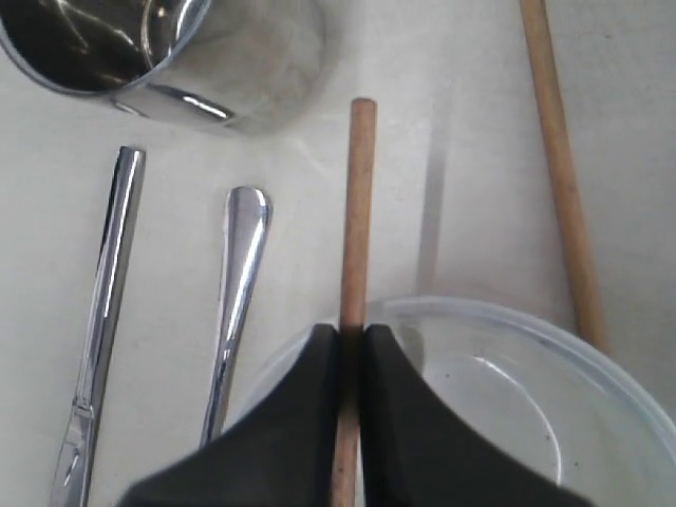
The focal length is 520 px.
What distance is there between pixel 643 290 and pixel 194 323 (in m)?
0.16

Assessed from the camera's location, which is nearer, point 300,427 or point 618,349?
point 300,427

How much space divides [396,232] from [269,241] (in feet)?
0.16

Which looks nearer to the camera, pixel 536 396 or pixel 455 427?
pixel 455 427

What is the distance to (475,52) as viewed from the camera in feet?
0.58

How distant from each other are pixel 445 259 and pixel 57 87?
12.7cm

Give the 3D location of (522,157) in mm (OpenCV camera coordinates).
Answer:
(61, -25, 174)

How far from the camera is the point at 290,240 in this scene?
0.20m

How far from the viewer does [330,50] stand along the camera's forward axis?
0.625ft

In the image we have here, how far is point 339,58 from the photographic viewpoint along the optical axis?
0.622 feet

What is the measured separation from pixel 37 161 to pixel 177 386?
116mm

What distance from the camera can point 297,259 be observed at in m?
0.20

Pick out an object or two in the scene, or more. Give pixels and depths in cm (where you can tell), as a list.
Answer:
- white bowl (506, 400): 17.8 cm
- steel cup (169, 47)
- fork (241, 285): 20.4 cm
- knife (106, 296): 21.6 cm

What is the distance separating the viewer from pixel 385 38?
0.605ft

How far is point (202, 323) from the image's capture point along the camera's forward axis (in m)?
0.21

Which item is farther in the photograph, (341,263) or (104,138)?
(104,138)

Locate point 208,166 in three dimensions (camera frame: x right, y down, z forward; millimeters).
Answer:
(-51, -26, 207)

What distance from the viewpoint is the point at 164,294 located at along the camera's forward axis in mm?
215
